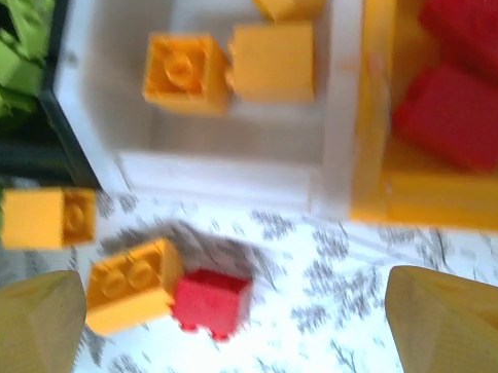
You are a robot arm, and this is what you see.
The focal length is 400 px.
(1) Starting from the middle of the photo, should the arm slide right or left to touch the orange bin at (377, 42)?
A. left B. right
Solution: B.
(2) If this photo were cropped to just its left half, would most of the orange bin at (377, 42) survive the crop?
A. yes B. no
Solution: B.
